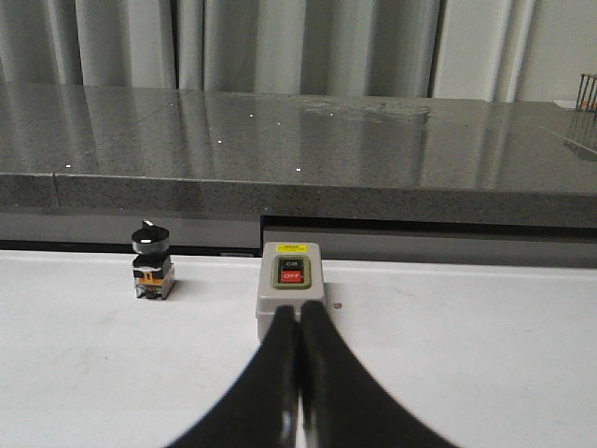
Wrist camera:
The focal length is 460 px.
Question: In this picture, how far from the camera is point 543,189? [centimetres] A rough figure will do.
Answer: ~50 cm

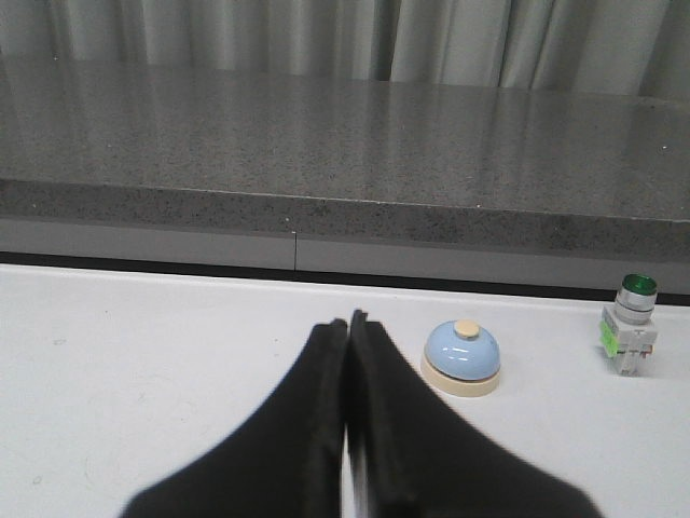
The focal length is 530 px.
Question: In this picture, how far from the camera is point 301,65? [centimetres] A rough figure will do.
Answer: ~103 cm

